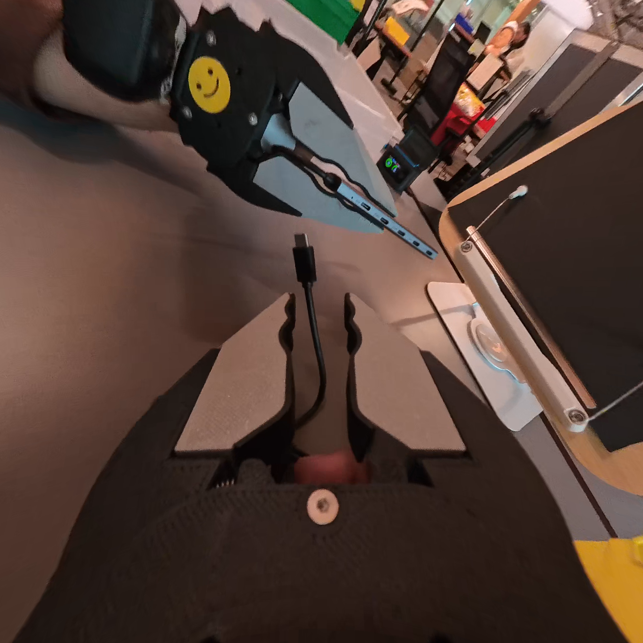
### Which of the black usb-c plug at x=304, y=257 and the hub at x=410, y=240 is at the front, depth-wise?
the black usb-c plug

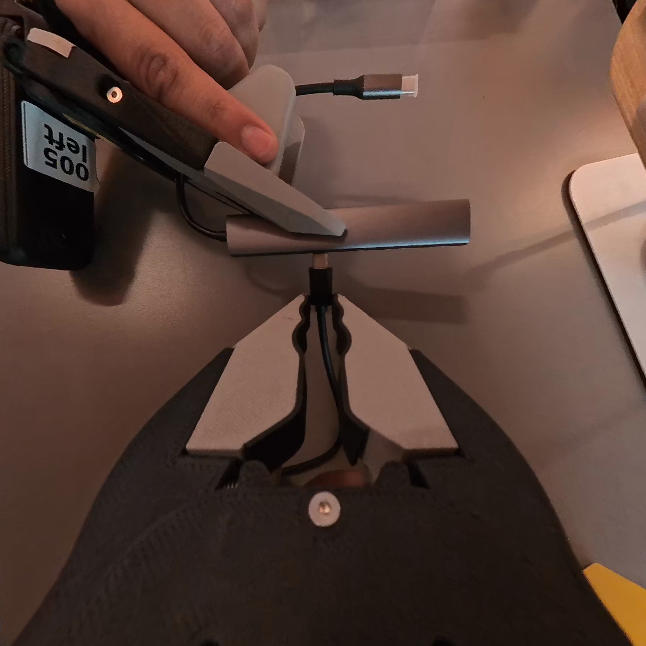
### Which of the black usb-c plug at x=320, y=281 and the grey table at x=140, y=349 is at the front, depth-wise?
the black usb-c plug

